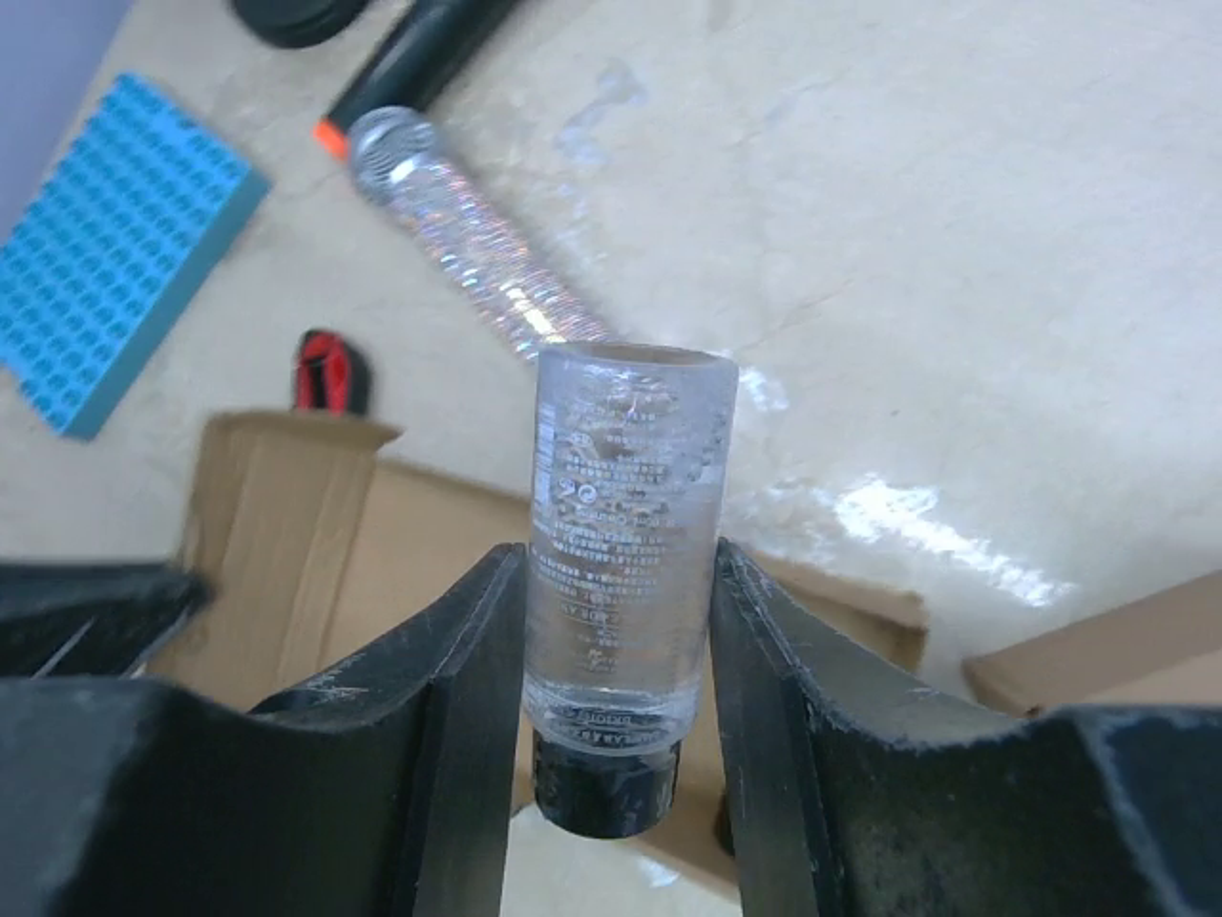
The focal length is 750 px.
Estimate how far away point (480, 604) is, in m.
0.11
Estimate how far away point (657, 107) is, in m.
0.37
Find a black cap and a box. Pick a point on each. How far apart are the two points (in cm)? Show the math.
Black cap: pixel (604, 797), depth ~ 13.3 cm
Box: pixel (316, 535), depth ~ 27.2 cm
Offset in the image plane ~ 11.4 cm
Depth offset = 27.2 - 13.3 = 13.9 cm
Total distance = sqrt(offset in the image plane**2 + depth offset**2) = sqrt(11.4**2 + 13.9**2) = 18.0 cm
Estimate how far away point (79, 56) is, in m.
0.50
